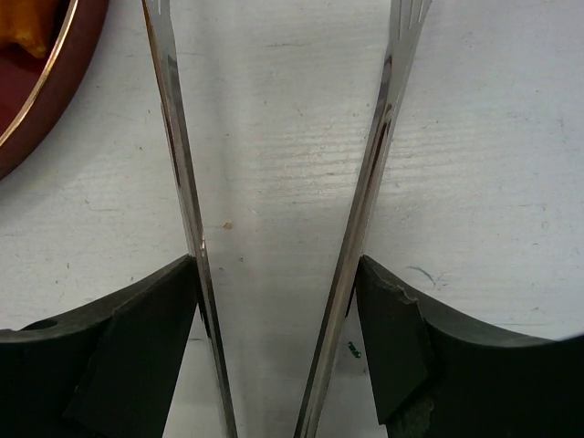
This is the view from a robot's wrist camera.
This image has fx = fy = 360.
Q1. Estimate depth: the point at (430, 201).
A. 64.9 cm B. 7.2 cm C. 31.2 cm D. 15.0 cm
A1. D

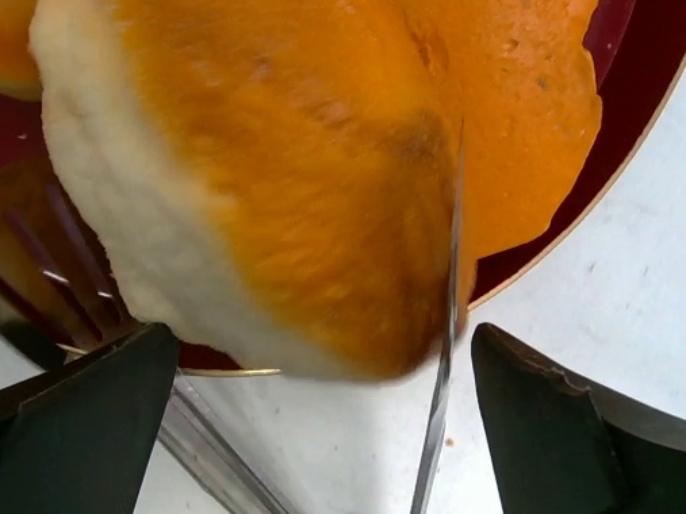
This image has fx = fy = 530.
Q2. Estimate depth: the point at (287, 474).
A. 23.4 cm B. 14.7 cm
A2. A

